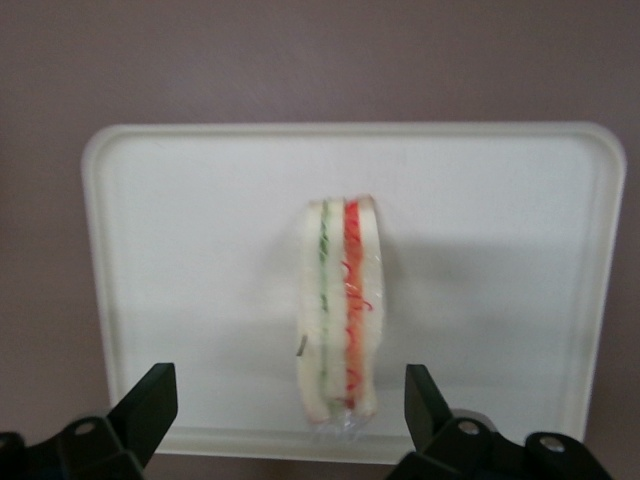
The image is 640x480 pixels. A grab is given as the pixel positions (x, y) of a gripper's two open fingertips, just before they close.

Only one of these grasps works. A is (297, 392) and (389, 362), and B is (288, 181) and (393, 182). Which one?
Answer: A

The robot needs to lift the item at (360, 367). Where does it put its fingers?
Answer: [[285, 362], [394, 332]]

